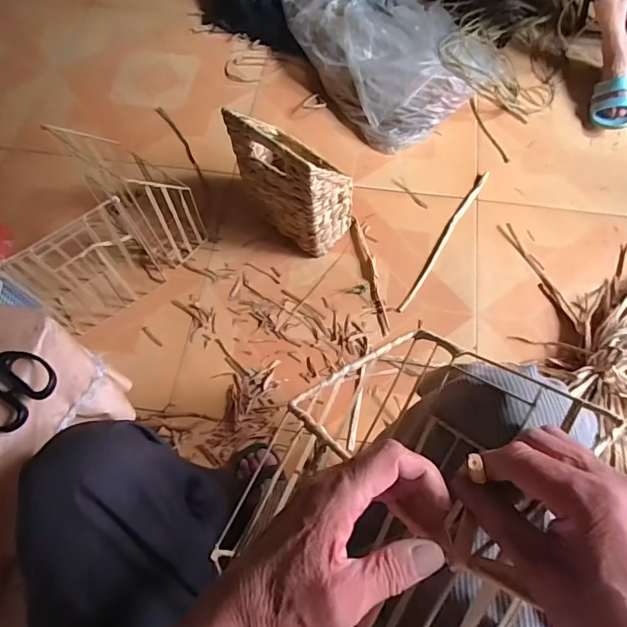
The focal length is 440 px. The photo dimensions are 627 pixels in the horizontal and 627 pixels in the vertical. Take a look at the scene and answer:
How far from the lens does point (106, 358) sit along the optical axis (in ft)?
2.95

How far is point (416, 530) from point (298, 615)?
0.09 m

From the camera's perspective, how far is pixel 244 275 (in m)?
0.98

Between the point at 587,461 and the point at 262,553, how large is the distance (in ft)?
0.62

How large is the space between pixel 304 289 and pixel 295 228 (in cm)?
13.2

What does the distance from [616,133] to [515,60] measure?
32.7 centimetres

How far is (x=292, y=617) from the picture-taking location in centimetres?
23.1

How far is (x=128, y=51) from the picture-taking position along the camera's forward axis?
1.31 meters

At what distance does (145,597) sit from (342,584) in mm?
191

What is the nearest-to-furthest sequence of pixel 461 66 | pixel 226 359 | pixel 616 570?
1. pixel 616 570
2. pixel 226 359
3. pixel 461 66

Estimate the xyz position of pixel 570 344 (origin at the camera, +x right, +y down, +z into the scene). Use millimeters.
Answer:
(517, 63, 894)

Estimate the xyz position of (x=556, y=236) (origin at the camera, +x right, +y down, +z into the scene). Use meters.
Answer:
(0.549, -0.174, 1.005)

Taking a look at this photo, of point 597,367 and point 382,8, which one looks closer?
point 597,367

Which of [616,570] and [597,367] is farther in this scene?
[597,367]

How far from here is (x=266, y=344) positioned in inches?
35.87

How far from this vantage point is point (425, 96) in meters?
1.07

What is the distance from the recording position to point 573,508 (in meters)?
0.22

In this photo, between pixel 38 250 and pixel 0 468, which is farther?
pixel 38 250

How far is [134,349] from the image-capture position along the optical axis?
35.88 inches

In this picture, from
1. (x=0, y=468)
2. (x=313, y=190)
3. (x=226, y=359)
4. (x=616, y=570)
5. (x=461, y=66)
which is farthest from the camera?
(x=461, y=66)

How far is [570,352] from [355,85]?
2.580 feet

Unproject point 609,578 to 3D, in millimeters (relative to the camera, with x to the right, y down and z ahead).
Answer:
(140, 126, 211)

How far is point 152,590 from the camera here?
0.34 m
